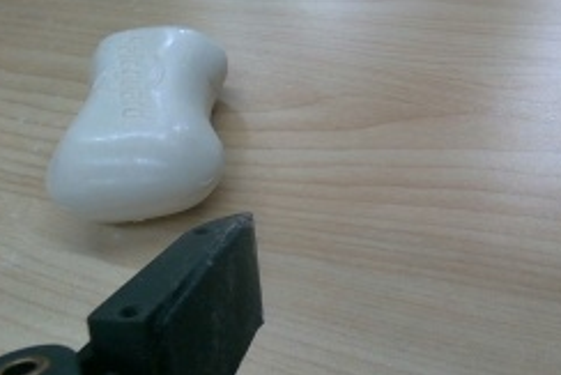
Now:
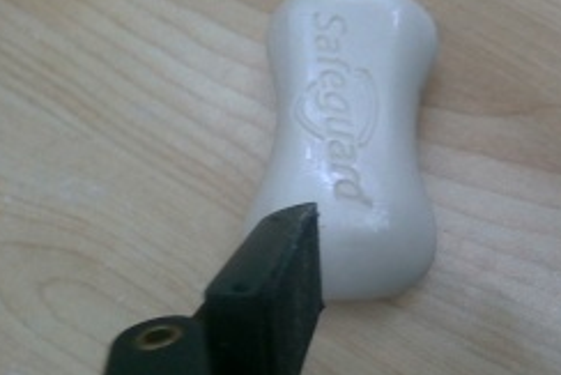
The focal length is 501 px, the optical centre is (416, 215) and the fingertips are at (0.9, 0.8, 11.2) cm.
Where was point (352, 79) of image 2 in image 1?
[145, 62]
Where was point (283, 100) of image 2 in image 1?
[91, 86]
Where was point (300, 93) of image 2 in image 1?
[102, 74]
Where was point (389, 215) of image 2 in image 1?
[171, 125]
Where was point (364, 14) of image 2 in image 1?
[156, 34]
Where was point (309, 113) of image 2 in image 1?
[108, 82]
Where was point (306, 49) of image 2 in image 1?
[111, 54]
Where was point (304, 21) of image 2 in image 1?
[111, 43]
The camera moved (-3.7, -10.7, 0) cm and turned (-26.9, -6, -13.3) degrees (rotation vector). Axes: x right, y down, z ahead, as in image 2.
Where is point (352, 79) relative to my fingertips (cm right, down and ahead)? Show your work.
In image 1: (145, 62)
Lens distortion: small
Corrected for the turn = (145, 62) rotated by (26.9, 6, 13.3) degrees = (214, -325)
Parallax in y = -325 − 79 = -404 px
Pixels from centre = -325 − 215 = -540 px
Depth = (focal length × move down − pixels from centre × move ahead) ÷ parallax = (501 × (-10.7) − (-540) × 0) ÷ (-404) = (-5360.7 − 0) ÷ (-404) = -5360.7 ÷ (-404) = 13.3 cm
Right of the camera = (x − centre x) × depth ÷ focal length = (352 − 416) × 13.3 ÷ 501 = -1.7 cm
Down from the camera = (y − centre y) × depth ÷ focal length = (79 − 215) × 13.3 ÷ 501 = -3.6 cm
From the fingertips = (right, down, depth) − fingertips = (-1.7, -3.6, 13.3) − (0.9, 0.8, 11.2) = (-2.6, -4.4, 2.1) cm
Between the fingers? no
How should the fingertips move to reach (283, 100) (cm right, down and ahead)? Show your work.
In image 1: (91, 86)
Lens distortion: small
Corrected for the turn = (91, 86) rotated by (26.9, 6, 13.3) degrees = (150, -298)
Parallax in y = -298 − 100 = -398 px
Pixels from centre = -298 − 215 = -513 px
Depth = (focal length × move down − pixels from centre × move ahead) ÷ parallax = (501 × (-10.7) − (-513) × 0) ÷ (-398) = (-5360.7 − 0) ÷ (-398) = -5360.7 ÷ (-398) = 13.5 cm
Right of the camera = (x − centre x) × depth ÷ focal length = (283 − 416) × 13.5 ÷ 501 = -3.6 cm
Down from the camera = (y − centre y) × depth ÷ focal length = (100 − 215) × 13.5 ÷ 501 = -3.1 cm
From the fingertips = (right, down, depth) − fingertips = (-3.6, -3.1, 13.5) − (0.9, 0.8, 11.2) = (-4.5, -3.9, 2.3) cm
Between the fingers? no
